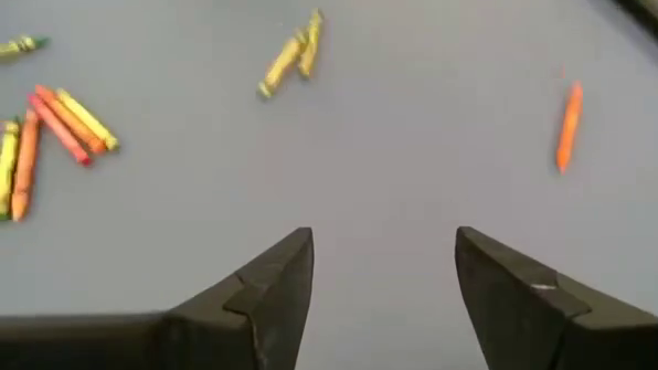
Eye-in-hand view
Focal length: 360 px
**Reading the picture downward from its upper edge, which comes last, the yellow-green crayon @ (25, 44) or the orange crayon @ (572, 113)?**
The orange crayon.

**After giving the photo a quarter turn to the right, is the gripper below or above the yellow crayon @ (82, 113)?**
Below.

**Which is nearer to bumping into the top border of the picture: the orange crayon @ (572, 113) or the yellow-green crayon @ (25, 44)?**
The yellow-green crayon.

**If the photo is rotated 180 degrees, on which side of the yellow crayon @ (82, 113) does the orange crayon @ (572, 113) appear, right or left?**
Left.

**Suppose the yellow-green crayon @ (25, 44) is slid to the right in the camera's view while the gripper stays still. Relative to the gripper, is the yellow-green crayon @ (25, 44) moving toward it or away from it?**
Toward it.

